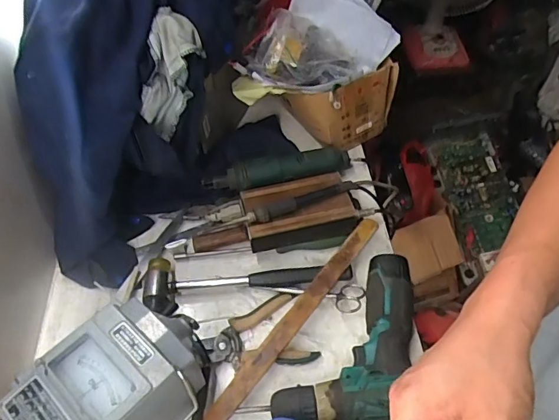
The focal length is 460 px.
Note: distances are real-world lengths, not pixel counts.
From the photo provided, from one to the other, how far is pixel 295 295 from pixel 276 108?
0.350m

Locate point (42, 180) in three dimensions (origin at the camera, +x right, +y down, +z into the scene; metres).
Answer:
(-0.304, -0.038, 0.593)

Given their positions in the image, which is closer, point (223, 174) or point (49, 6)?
point (49, 6)

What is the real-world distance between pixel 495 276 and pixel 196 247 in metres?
0.424

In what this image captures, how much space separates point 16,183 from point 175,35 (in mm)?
278

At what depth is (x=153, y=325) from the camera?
17.65 inches

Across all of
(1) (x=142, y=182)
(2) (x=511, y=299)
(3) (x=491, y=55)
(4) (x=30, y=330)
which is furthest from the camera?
(3) (x=491, y=55)

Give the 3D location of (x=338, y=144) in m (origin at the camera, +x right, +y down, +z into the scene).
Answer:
(0.095, -0.106, 0.744)

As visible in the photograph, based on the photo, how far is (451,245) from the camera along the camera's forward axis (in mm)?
1081

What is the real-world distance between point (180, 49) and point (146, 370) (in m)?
0.346

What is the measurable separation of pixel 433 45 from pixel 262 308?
160.6 centimetres

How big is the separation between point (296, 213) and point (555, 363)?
0.338m

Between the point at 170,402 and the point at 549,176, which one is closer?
the point at 549,176

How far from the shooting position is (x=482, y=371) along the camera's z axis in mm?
262

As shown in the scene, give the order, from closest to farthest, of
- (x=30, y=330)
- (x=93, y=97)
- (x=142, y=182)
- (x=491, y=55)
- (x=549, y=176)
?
(x=549, y=176) < (x=93, y=97) < (x=30, y=330) < (x=142, y=182) < (x=491, y=55)

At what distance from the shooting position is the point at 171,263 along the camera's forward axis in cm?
63.6

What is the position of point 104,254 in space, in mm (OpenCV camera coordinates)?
(-241, 61, 637)

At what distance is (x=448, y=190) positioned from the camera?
119.1 centimetres

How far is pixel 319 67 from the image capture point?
0.649m

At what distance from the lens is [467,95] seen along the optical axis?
1.938 m

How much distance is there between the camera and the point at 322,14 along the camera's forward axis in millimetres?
672

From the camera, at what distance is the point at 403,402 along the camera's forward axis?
0.894 feet

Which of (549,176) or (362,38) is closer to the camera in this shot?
(549,176)
